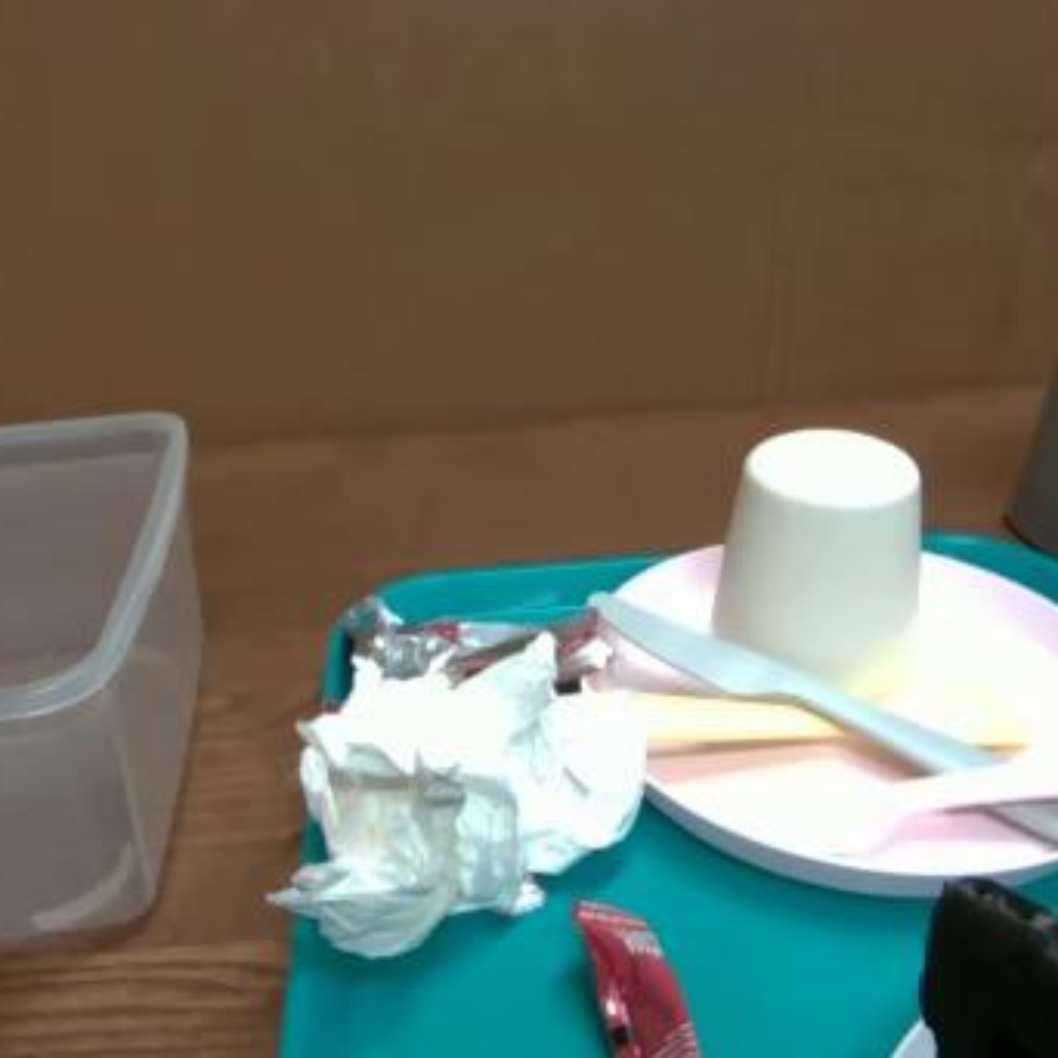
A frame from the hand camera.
Which is nearer to us in this shot, the napkin at (471, 787) or the white cup at (824, 546)?
Answer:
The napkin.
Does the white cup at (824, 546) fit in 10 cm of space side to side?
Answer:
Yes.
